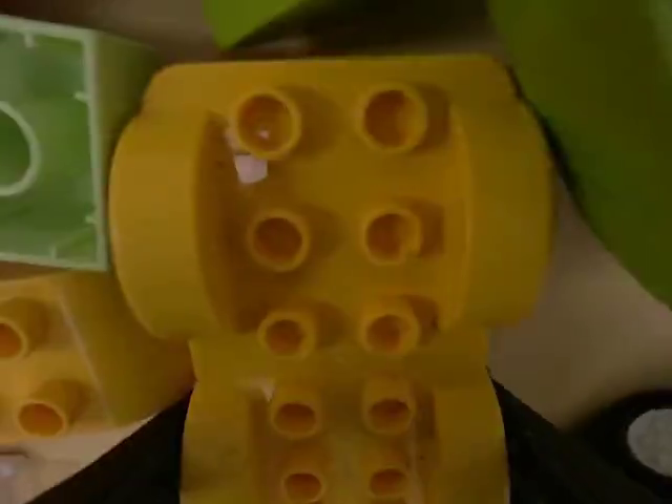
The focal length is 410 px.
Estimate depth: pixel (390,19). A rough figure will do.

7 centimetres.

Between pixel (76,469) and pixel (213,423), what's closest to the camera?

Pixel (213,423).

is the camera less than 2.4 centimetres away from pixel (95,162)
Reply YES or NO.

NO.

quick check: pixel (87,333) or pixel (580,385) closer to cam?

Pixel (87,333).

